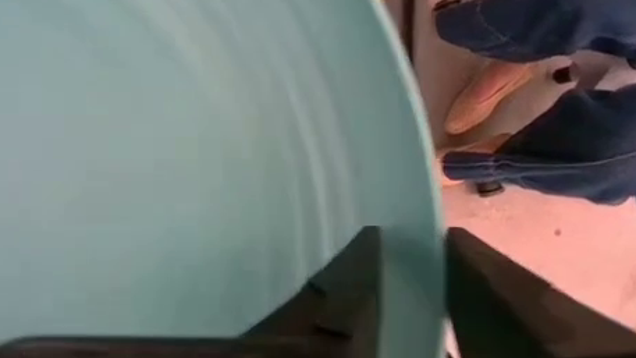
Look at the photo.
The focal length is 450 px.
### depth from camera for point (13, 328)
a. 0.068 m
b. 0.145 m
b

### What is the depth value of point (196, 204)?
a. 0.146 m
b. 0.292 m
a

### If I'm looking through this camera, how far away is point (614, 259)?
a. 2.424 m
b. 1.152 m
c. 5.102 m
b

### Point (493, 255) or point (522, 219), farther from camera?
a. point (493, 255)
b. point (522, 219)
b

